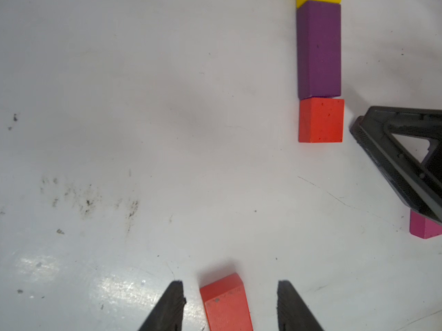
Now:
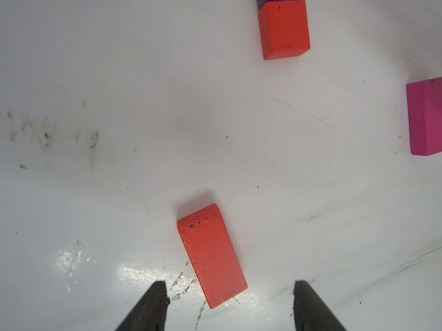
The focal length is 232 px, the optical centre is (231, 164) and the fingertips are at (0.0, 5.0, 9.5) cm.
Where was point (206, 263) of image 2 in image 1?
out of view
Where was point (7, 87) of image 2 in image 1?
[57, 154]
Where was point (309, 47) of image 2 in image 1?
[341, 141]
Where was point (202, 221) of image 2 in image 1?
[226, 295]
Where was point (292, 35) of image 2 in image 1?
[328, 129]
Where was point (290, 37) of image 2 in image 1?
[326, 130]
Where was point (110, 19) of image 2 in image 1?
[166, 96]
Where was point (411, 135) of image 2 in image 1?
[411, 217]
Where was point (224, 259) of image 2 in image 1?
out of view
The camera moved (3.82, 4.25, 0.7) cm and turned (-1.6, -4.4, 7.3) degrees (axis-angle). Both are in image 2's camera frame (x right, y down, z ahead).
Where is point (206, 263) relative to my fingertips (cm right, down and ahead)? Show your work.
Same point in image 1: out of view, so can't triangulate
Depth ≈ 15.3 cm
Right of the camera ≈ -1.6 cm
Down from the camera ≈ 6.1 cm
Offset = (right, down, depth) − fingertips = (-1.6, 6.1, 15.3) − (0.0, 5.0, 9.5) = (-1.6, 1.1, 5.8) cm
Would closing now pinch that exact spot? no
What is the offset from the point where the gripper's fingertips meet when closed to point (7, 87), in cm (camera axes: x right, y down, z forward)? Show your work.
Same point in image 1: (57, 154)
Lens distortion: small
Without the rotation = (57, 154) rotated by (1.6, 4.4, -7.3) degrees = (83, 168)
Disparity in y = 168 − 87 = 81 px
Pixels from centre = 168 − 164 = 4 px
Depth = (focal length × move down − pixels from centre × move ahead) ÷ disparity = (232 × 4.25 − 4 × 0.7) ÷ 81 = (986 − 2.8) ÷ 81 = 983.2 ÷ 81 = 12.1 cm
Right of the camera ≈ -11.8 cm
Down from the camera ≈ -3.8 cm
Offset = (right, down, depth) − fingertips = (-11.8, -3.8, 12.1) − (0.0, 5.0, 9.5) = (-11.8, -8.8, 2.6) cm
Would closing now pinch that exact spot? no
